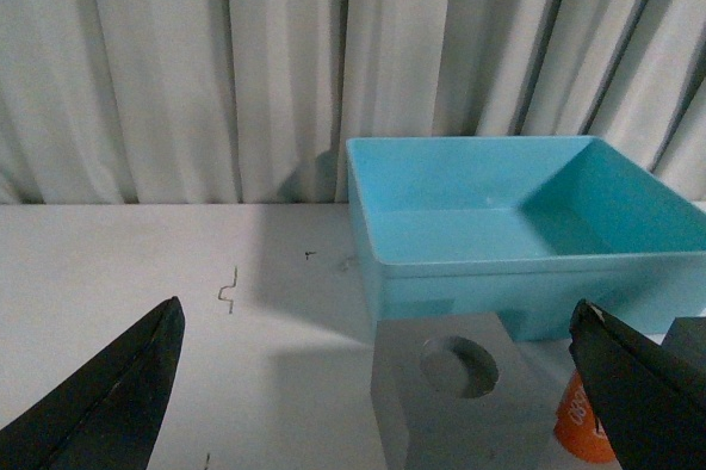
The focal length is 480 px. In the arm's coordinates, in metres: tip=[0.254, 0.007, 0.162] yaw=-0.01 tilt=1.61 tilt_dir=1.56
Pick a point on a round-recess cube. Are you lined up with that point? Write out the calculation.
Round-recess cube: at (450, 413)
Where the gripper would land, going straight down: below the picture
Gap right in the picture ≈ 0.072 m
Gap up in the picture ≈ 0.110 m
Picture right, in the arm's axes = (cos(yaw), sin(yaw)) = (cos(-0.01), sin(-0.01)) = (1.000, -0.010)
Picture up, in the arm's axes = (-sin(yaw), cos(yaw)) = (0.010, 1.000)
Move = gap right · picture right + gap up · picture up = 0.072 · (1.000, -0.010) + 0.110 · (0.010, 1.000) = (0.073, 0.109) m
Target = tip + move = (0.254, 0.007) + (0.073, 0.109) = (0.327, 0.116) m
Distance to move = √(0.073² + 0.109²) = 0.131 m
Lined up (within 0.02 m)? 0.131 ≥ 0.02, so no
